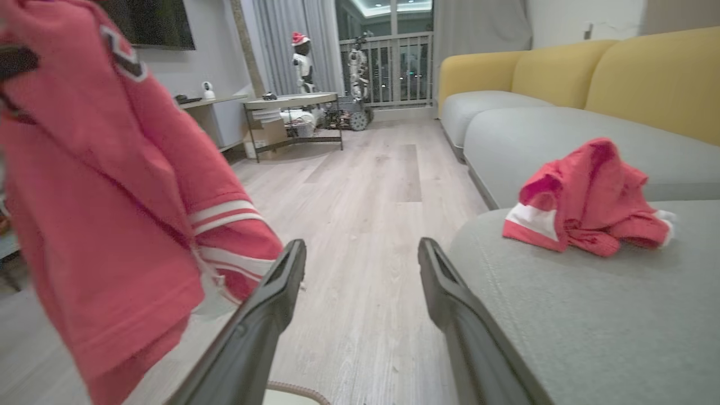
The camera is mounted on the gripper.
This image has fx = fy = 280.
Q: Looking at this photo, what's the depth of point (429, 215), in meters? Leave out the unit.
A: 1.27
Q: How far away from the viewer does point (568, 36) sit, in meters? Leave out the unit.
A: 2.21
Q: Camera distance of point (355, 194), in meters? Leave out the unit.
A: 1.54
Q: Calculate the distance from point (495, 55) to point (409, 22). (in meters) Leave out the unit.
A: 1.55
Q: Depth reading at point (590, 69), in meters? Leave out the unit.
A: 1.46
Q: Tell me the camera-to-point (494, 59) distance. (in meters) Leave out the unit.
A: 2.54
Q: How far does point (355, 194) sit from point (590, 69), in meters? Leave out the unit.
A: 1.42
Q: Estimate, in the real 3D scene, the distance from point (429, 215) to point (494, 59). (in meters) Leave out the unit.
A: 2.07
